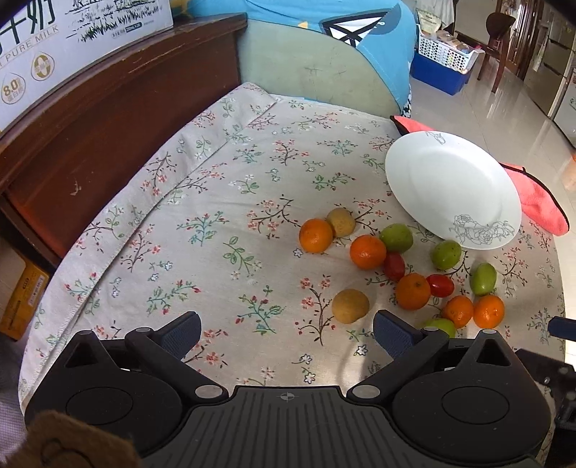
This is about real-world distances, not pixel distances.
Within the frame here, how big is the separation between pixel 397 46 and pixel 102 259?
505 millimetres

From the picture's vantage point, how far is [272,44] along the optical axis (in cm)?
38.1

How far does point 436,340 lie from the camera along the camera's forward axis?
0.279 ft

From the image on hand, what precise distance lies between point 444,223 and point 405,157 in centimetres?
11.1

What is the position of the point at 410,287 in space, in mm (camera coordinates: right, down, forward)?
(101, 32, 207)

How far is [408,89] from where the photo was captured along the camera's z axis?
381mm

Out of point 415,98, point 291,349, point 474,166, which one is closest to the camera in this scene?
point 291,349

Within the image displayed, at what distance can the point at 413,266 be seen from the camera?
0.243m

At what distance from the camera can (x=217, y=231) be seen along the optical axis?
0.881 ft

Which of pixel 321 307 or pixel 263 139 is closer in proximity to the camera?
pixel 321 307

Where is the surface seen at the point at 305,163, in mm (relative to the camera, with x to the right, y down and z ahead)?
(21, -109, 332)

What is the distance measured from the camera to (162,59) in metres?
0.238

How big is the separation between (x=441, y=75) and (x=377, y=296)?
1.783 meters

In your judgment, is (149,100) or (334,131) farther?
(334,131)

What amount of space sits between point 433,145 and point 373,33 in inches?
8.16

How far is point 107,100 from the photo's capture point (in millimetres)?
205

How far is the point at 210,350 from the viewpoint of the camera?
20.3 cm
